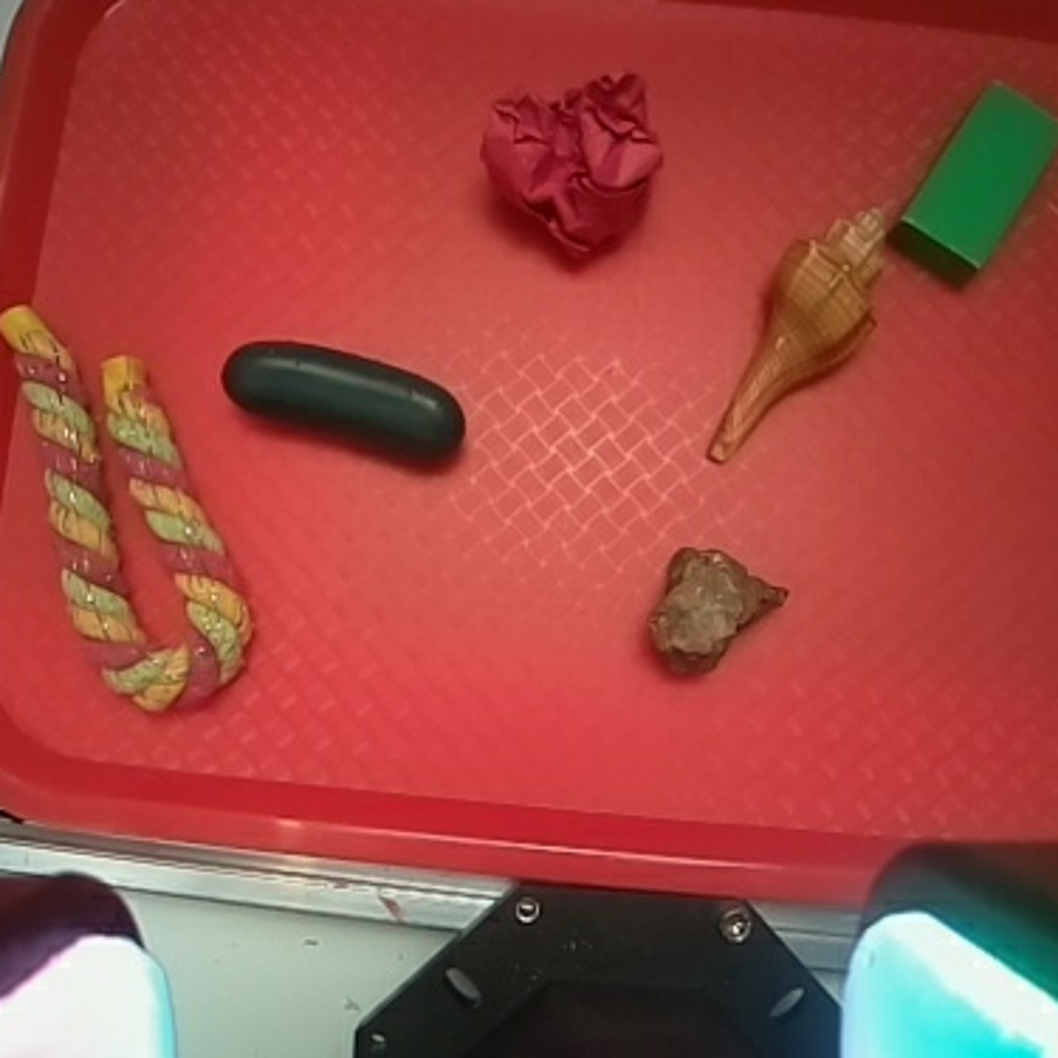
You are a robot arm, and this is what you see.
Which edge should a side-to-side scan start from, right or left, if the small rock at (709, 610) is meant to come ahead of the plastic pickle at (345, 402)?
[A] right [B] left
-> [A] right
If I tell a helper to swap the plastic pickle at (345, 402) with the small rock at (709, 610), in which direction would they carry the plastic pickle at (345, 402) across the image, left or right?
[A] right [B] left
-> [A] right
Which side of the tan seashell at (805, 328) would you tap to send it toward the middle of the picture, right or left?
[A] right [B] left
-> [A] right
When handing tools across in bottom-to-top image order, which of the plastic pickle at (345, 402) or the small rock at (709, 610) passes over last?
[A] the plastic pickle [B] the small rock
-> [A] the plastic pickle
